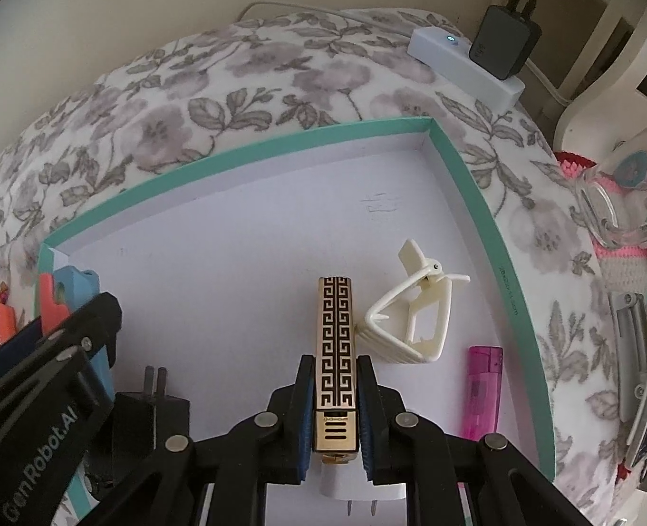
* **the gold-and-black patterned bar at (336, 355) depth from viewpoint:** 10.5 centimeters.
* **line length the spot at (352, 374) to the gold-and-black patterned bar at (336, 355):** 0.9 centimeters.
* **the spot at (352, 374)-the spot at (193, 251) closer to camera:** The spot at (352, 374).
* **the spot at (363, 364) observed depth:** 10.5 centimeters.
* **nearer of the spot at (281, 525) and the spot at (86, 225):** The spot at (281, 525).
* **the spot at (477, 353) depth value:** 13.6 centimeters.
